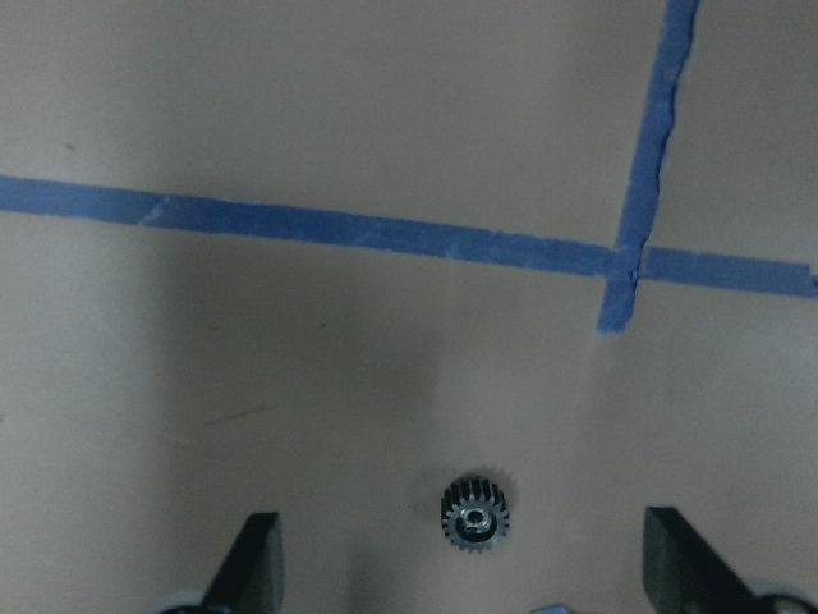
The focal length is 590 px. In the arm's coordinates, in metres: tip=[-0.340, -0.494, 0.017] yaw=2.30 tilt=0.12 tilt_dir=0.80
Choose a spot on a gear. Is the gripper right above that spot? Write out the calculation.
Gear: pixel (477, 512)
Spot straight below the gripper: (450, 460)
Error right in the picture ≈ 0.009 m
Error up in the picture ≈ -0.016 m
Picture right, in the arm's axes = (cos(yaw), sin(yaw)) = (cos(2.30), sin(2.30)) = (-0.666, 0.746)
Picture up, in the arm's axes = (-sin(yaw), cos(yaw)) = (-0.746, -0.666)
Move = error right * picture right + error up * picture up = 0.009 * (-0.666, 0.746) + (-0.016) * (-0.746, -0.666) = (0.006, 0.017) m
New position = tip + move = (-0.340, -0.494) + (0.006, 0.017) = (-0.334, -0.477) m
Distance to move = sqrt(0.006^2 + 0.017^2) = 0.018 m
Lined up (within 0.02 m)? 0.018 < 0.02, so yes
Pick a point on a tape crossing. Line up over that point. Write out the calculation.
Tape crossing: pixel (621, 261)
Spot straight below the gripper: (450, 460)
Error right in the picture ≈ 0.052 m
Error up in the picture ≈ 0.065 m
Picture right, in the arm's axes = (cos(yaw), sin(yaw)) = (cos(2.30), sin(2.30)) = (-0.666, 0.746)
Picture up, in the arm's axes = (-sin(yaw), cos(yaw)) = (-0.746, -0.666)
Move = error right * picture right + error up * picture up = 0.052 * (-0.666, 0.746) + 0.065 * (-0.746, -0.666) = (-0.083, -0.004) m
New position = tip + move = (-0.340, -0.494) + (-0.083, -0.004) = (-0.423, -0.498) m
Distance to move = sqrt((-0.083)^2 + (-0.004)^2) = 0.083 m
Lined up to begin with (within 0.02 m)? 0.083 >= 0.02, so no
